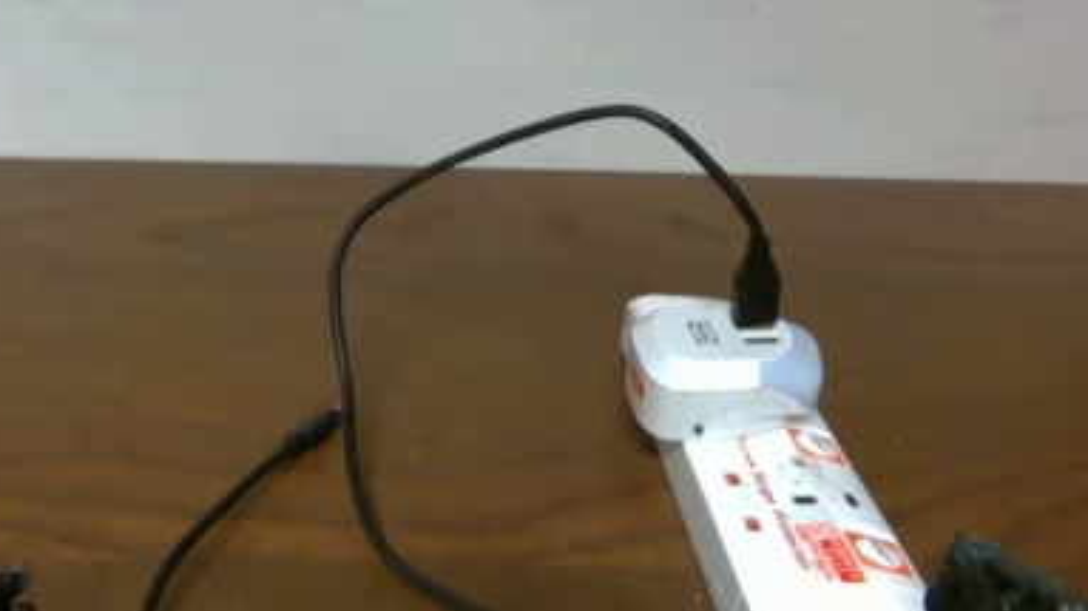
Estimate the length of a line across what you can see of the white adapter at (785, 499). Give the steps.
Physical size ≈ 6.3 cm
Endpoints: (691, 537), (854, 472)
Size in pixels = √((854 − 691)² + (537 − 472)²) = 175 px
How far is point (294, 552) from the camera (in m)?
0.325
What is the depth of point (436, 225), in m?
0.545
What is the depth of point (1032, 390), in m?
0.423
